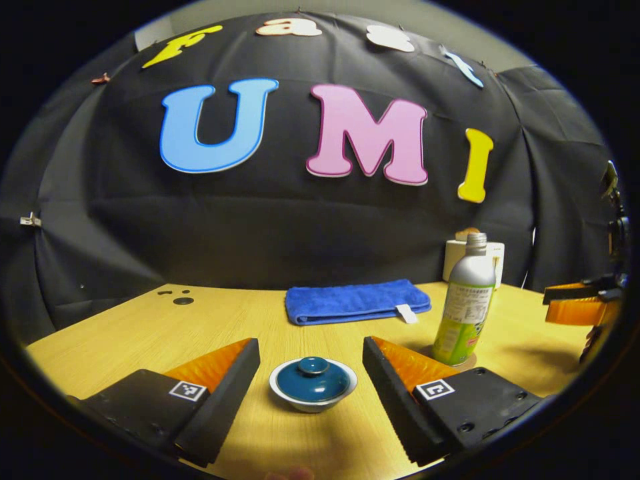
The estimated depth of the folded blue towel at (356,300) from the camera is 18.4 inches.
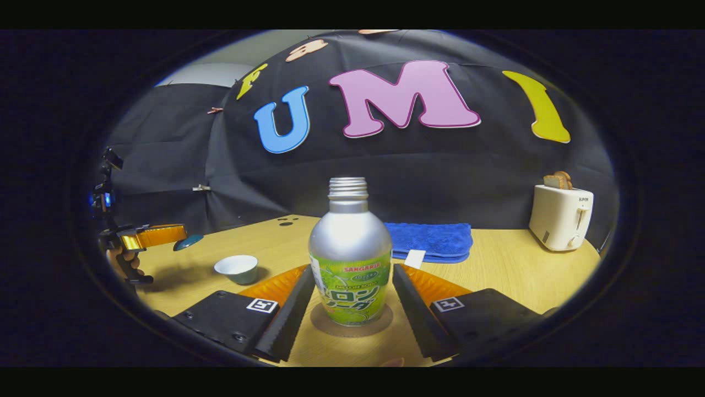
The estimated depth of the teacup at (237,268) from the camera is 9.6 inches.
